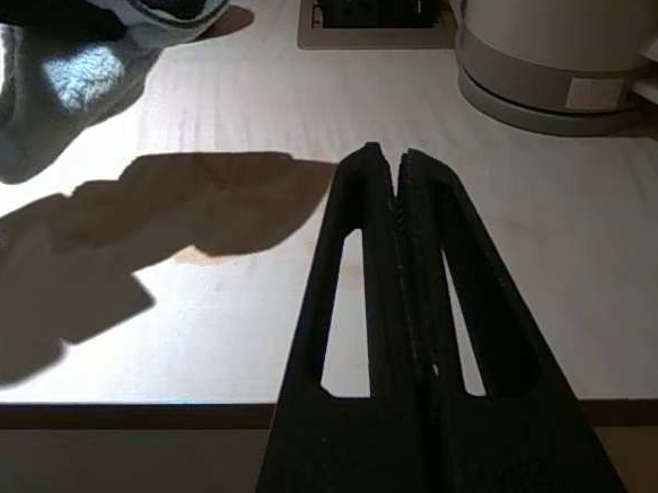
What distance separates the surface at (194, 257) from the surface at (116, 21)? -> 13.2 cm
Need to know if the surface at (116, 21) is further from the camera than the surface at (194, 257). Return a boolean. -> False
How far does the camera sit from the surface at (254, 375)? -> 34.7 cm
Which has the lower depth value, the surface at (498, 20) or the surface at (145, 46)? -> The surface at (145, 46)
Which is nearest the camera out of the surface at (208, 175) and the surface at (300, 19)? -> The surface at (208, 175)
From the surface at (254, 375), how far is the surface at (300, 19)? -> 38.5 cm
